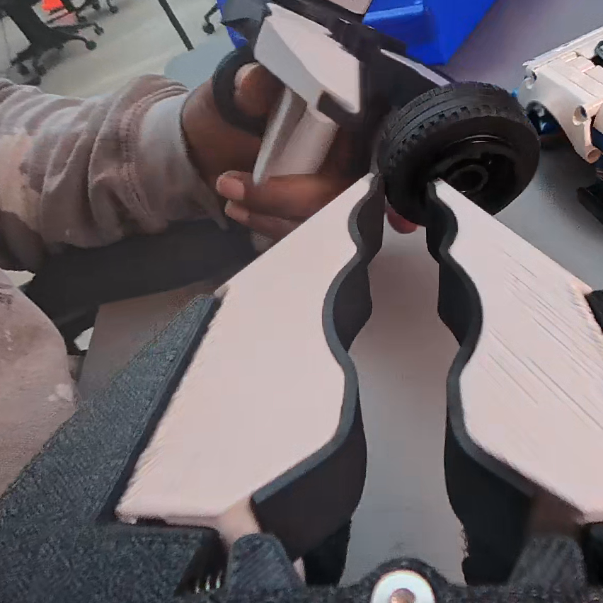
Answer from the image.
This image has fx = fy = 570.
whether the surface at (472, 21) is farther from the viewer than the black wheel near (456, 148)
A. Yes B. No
A
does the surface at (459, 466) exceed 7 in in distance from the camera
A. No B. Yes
A
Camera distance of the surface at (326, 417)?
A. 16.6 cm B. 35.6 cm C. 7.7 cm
C
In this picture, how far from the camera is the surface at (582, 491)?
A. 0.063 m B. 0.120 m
A
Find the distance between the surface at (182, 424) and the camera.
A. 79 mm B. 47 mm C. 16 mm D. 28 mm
A
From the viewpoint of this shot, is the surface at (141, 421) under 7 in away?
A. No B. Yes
B
